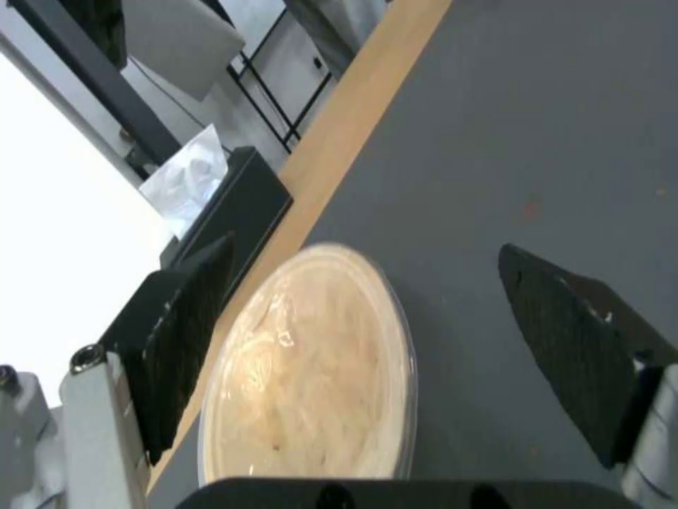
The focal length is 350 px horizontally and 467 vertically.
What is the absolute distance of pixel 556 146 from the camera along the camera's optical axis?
10.88 inches

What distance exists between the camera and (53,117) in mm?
526

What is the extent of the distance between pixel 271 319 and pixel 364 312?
9.8cm

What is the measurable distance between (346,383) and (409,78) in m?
0.40

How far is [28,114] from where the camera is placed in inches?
20.15

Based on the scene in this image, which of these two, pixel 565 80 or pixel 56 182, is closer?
pixel 565 80

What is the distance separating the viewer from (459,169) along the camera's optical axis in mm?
336

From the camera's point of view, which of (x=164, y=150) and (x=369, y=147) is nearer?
(x=369, y=147)

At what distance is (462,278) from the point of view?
0.26m

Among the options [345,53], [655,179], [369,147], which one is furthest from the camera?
[345,53]

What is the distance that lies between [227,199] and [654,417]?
0.49 metres

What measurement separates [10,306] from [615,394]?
73.3cm

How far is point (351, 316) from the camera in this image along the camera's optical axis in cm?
24.8

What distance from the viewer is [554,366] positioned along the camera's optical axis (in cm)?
10.2

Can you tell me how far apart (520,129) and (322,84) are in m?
2.69

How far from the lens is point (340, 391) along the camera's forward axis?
0.805ft

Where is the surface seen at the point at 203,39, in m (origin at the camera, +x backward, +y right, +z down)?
(-1.507, -0.597, -0.719)

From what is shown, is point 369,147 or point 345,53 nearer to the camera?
point 369,147

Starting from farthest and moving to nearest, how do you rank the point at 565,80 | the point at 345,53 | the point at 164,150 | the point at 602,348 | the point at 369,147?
1. the point at 345,53
2. the point at 164,150
3. the point at 369,147
4. the point at 565,80
5. the point at 602,348

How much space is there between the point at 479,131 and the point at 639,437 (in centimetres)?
31.0

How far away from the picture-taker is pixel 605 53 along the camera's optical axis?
11.57 inches

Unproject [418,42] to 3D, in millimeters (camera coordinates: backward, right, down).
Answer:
(-583, 138, -273)

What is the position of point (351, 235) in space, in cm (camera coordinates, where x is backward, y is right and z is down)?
(-39.4, 1.6, -1.8)
